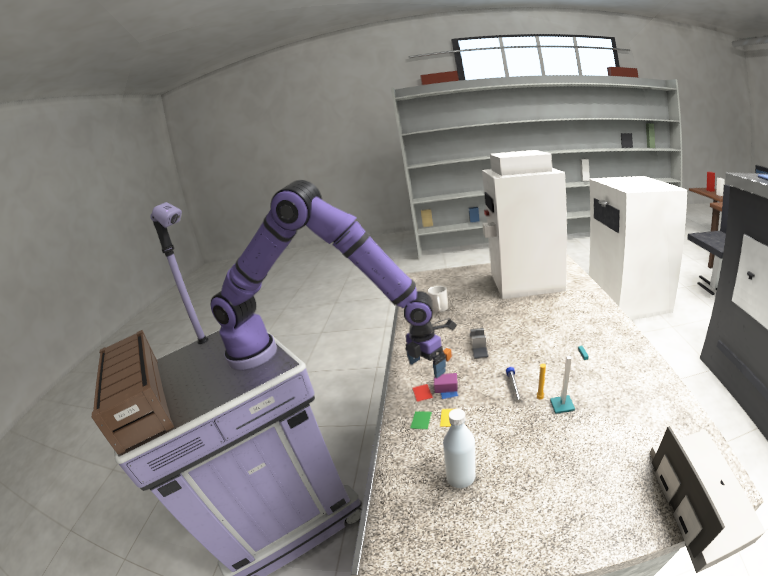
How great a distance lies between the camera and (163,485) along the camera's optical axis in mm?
861

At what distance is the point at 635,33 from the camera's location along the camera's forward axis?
4008 millimetres

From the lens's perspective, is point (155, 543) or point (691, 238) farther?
point (691, 238)

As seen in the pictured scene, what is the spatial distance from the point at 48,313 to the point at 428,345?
4.72m

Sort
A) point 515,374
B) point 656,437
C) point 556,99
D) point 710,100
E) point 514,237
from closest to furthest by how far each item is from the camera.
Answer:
point 656,437 < point 515,374 < point 514,237 < point 556,99 < point 710,100

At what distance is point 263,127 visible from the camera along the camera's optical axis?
5451mm

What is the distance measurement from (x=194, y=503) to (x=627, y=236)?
115.24 inches

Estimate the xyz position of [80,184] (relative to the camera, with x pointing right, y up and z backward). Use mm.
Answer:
(-4207, 1435, -3646)

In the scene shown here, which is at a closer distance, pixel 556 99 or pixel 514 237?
pixel 514 237

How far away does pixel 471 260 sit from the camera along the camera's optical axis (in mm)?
4260

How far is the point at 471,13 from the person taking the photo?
14.327 feet

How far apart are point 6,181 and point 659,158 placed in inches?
327.60

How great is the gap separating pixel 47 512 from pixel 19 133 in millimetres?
4194

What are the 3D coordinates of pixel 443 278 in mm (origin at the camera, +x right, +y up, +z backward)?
(305, 49, -1841)

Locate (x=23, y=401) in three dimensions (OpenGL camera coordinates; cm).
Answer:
(-407.5, -128.3, -249.8)

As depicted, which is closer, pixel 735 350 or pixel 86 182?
pixel 735 350

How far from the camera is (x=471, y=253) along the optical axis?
4477 millimetres

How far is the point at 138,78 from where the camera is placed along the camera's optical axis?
3.95 m

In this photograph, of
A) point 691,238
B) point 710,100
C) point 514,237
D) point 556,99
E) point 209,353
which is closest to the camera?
point 209,353

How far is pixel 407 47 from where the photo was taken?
4724 millimetres

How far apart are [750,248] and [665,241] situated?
93.2 centimetres

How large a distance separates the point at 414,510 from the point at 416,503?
0.02 m

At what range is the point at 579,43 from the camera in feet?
13.86
